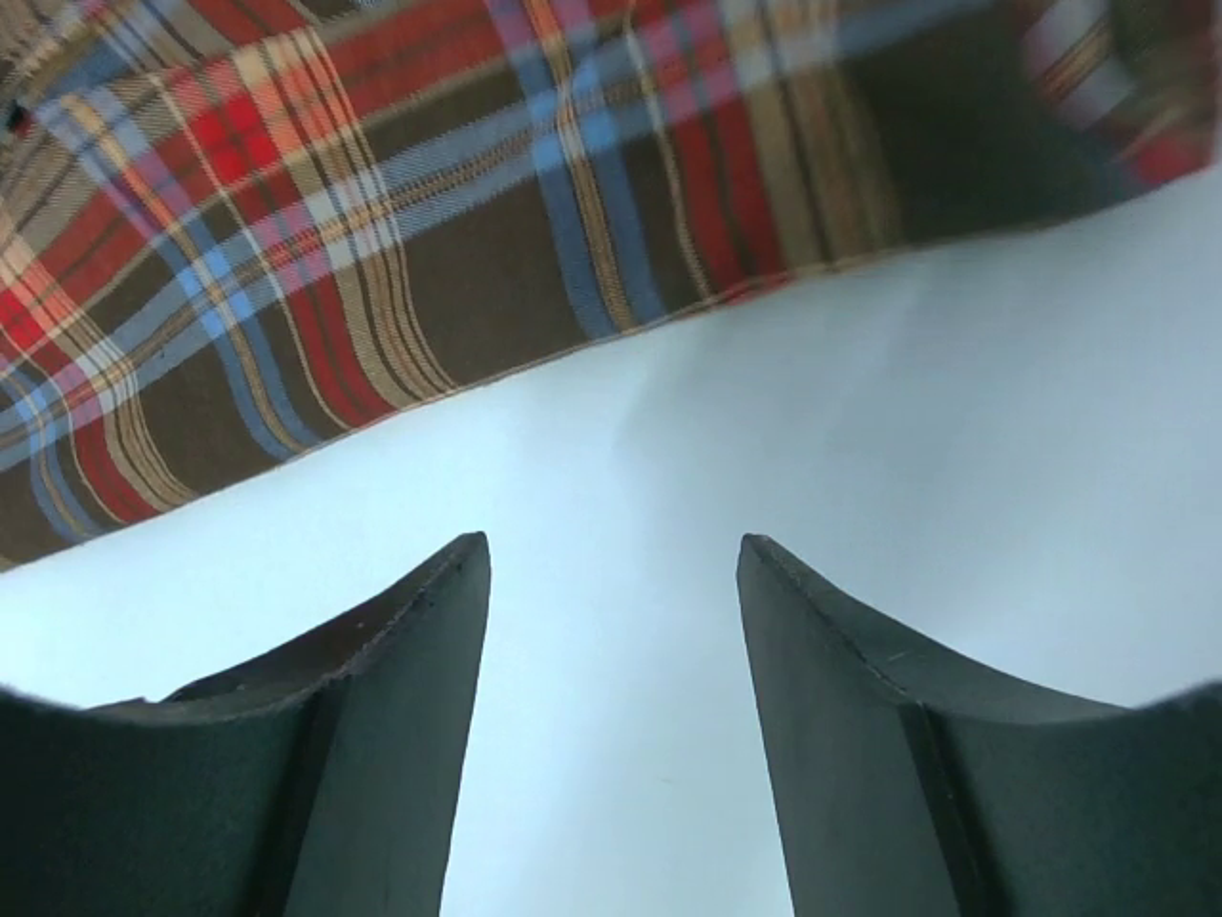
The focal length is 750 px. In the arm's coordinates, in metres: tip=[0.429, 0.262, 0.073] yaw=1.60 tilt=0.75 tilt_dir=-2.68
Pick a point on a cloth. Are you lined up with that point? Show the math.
Cloth: pixel (294, 220)
Spot straight below the gripper: (691, 470)
Gap right in the picture ≈ -0.103 m
Gap up in the picture ≈ 0.066 m
Picture right, in the arm's axes = (cos(yaw), sin(yaw)) = (cos(1.60), sin(1.60)) = (-0.029, 1.000)
Picture up, in the arm's axes = (-sin(yaw), cos(yaw)) = (-1.000, -0.029)
Move = gap right × picture right + gap up × picture up = -0.103 × (-0.029, 1.000) + 0.066 × (-1.000, -0.029) = (-0.063, -0.105) m
Target = tip + move = (0.429, 0.262) + (-0.063, -0.105) = (0.366, 0.157) m
Length of the move = √((-0.063)² + (-0.105)²) = 0.122 m
Lined up (within 0.02 m)? 0.122 ≥ 0.02, so no
